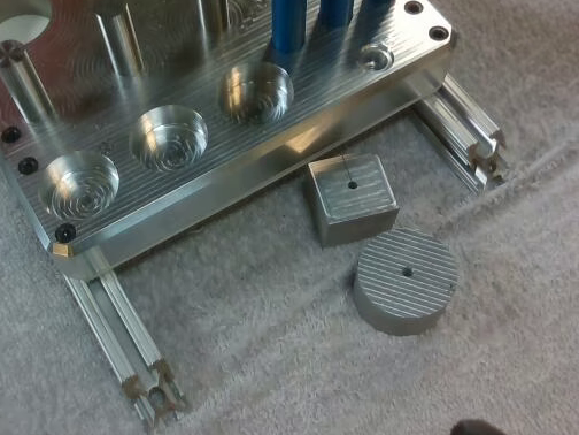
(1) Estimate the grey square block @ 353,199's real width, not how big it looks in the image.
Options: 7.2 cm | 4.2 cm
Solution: 4.2 cm
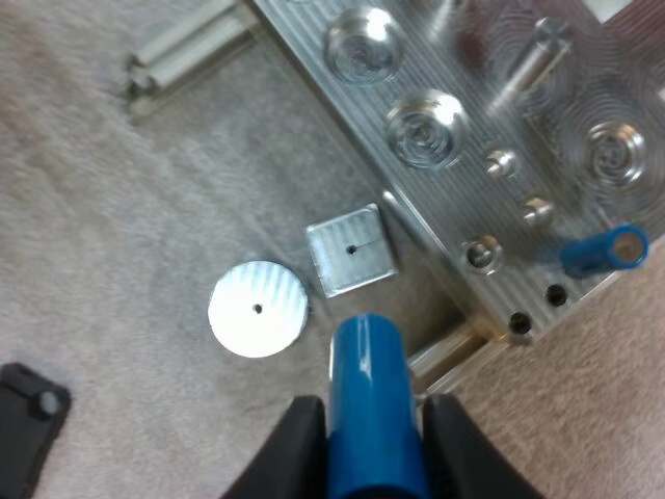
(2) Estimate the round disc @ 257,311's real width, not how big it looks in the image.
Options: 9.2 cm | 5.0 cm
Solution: 5.0 cm
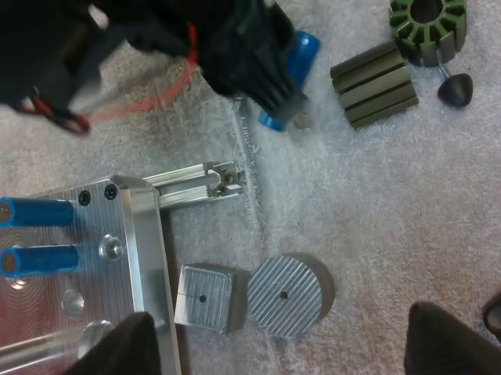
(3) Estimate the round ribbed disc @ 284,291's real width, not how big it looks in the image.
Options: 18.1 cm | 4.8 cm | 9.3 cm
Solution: 4.8 cm
